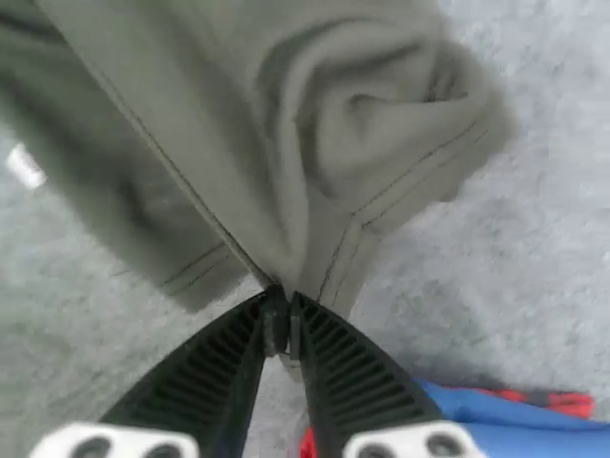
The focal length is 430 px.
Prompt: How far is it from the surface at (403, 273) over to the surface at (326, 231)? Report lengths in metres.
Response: About 0.054 m

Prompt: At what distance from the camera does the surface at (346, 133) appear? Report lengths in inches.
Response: About 6.7 in

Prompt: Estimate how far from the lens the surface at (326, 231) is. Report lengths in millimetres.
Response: About 183 mm

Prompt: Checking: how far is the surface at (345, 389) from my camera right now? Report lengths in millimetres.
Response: About 91 mm

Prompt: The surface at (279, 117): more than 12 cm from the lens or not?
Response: Yes

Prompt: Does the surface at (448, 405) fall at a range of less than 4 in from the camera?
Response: No

